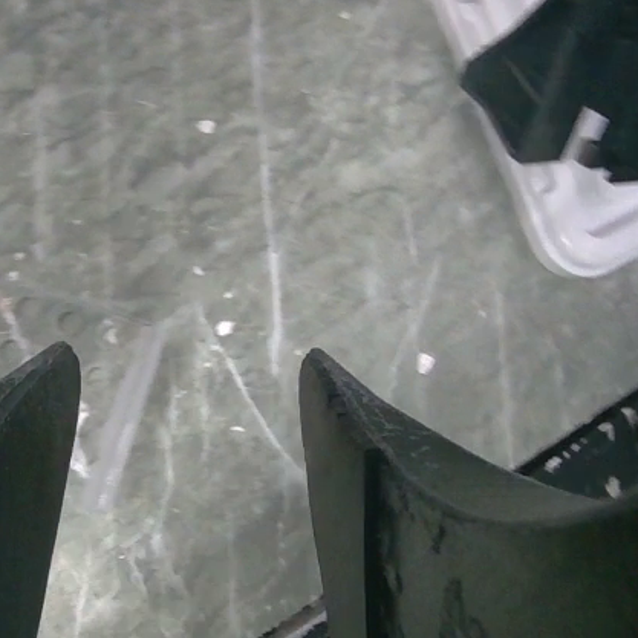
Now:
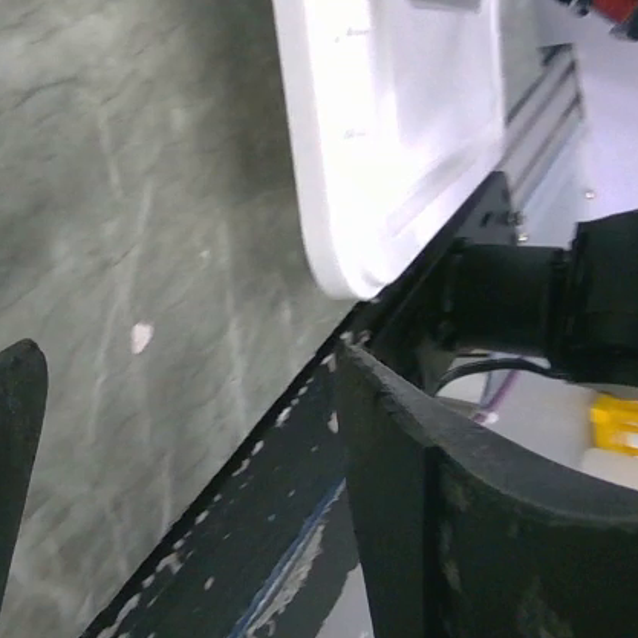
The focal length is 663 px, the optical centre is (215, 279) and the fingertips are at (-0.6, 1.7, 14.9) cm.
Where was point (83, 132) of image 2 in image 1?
[393, 220]
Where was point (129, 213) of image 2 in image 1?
[422, 275]
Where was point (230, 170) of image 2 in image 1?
[506, 254]
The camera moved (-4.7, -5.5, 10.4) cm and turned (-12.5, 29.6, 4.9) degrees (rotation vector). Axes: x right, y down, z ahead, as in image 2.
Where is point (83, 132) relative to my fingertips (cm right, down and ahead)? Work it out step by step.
Same point in image 1: (393, 220)
Lens distortion: small
Corrected for the turn = (393, 220) rotated by (12.5, -29.6, -4.9) degrees = (29, 65)
Disparity in y = 65 - 132 = -67 px
Pixels from centre = 65 - 279 = -214 px
Depth = (focal length × move down - pixels from centre × move ahead) / disparity = (663 × (-5.5) - (-214) × 10.4) / (-67) = (-3646.5 - (-2225.6)) / (-67) = -1420.9 / (-67) = 21.2 cm
Right of the camera = (x - centre x) × depth / focal length = (83 - 215) × 21.2 / 663 = -4.2 cm
Down from the camera = (y - centre y) × depth / focal length = (132 - 279) × 21.2 / 663 = -4.7 cm
From the fingertips = (right, down, depth) - fingertips = (-4.2, -4.7, 21.2) - (-0.6, 1.7, 14.9) = (-3.6, -6.4, 6.3) cm
Is that point where the fingertips would close? no
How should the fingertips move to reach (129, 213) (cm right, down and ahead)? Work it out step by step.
Same point in image 1: (422, 275)
Lens distortion: small
Corrected for the turn = (422, 275) rotated by (12.5, -29.6, -4.9) degrees = (63, 124)
Disparity in y = 124 - 213 = -89 px
Pixels from centre = 124 - 279 = -155 px
Depth = (focal length × move down - pixels from centre × move ahead) / disparity = (663 × (-5.5) - (-155) × 10.4) / (-89) = (-3646.5 - (-1612)) / (-89) = -2034.5 / (-89) = 22.9 cm
Right of the camera = (x - centre x) × depth / focal length = (129 - 215) × 22.9 / 663 = -3.0 cm
Down from the camera = (y - centre y) × depth / focal length = (213 - 279) × 22.9 / 663 = -2.3 cm
From the fingertips = (right, down, depth) - fingertips = (-3.0, -2.3, 22.9) - (-0.6, 1.7, 14.9) = (-2.4, -4.0, 8.0) cm
Is that point where the fingertips would close? no
